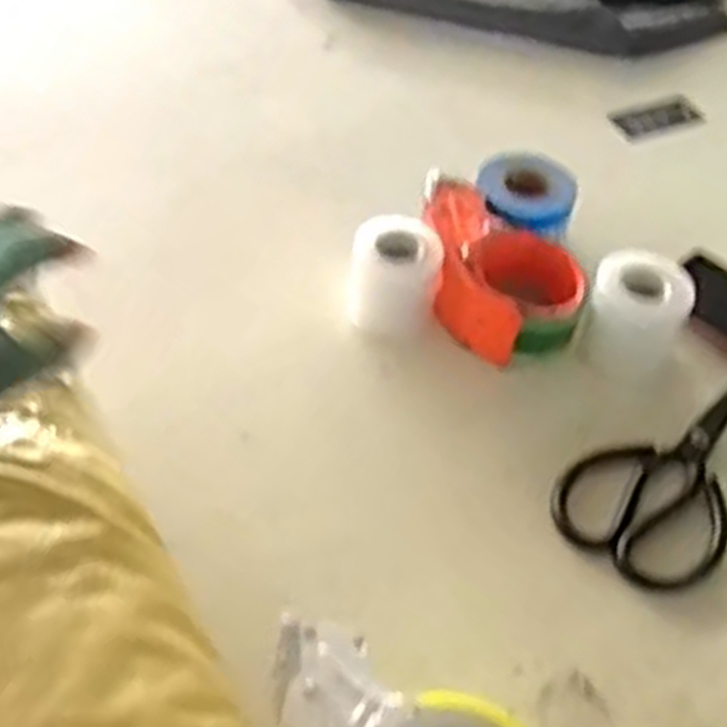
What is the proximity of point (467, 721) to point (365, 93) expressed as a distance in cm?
65.1

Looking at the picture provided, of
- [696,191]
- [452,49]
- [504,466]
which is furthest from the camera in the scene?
[452,49]

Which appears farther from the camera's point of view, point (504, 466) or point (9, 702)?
point (504, 466)

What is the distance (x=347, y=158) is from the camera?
0.974 meters

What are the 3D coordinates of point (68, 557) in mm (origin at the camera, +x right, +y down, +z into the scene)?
(-132, 87, 494)

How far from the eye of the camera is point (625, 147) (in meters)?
1.036

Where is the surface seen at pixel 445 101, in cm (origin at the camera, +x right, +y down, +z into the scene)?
(7.6, -24.3, 106.0)

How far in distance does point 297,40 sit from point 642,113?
33.6cm

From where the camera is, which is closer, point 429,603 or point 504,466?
point 429,603

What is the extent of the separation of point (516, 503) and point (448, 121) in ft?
1.400

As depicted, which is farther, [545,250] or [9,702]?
[545,250]

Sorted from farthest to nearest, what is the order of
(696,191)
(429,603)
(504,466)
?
(696,191) → (504,466) → (429,603)

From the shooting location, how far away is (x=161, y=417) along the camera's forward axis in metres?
0.742

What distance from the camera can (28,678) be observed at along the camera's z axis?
445 millimetres

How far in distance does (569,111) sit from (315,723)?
691mm

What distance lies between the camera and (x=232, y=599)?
654mm

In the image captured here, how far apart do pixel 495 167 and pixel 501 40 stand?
29.2 cm

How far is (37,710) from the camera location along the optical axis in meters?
0.436

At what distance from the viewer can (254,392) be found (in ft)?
2.582

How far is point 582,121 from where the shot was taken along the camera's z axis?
1.054 metres

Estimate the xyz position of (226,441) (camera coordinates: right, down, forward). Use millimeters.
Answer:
(-92, 52, 746)

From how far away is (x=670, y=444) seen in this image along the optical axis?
775mm

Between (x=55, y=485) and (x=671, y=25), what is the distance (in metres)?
0.885
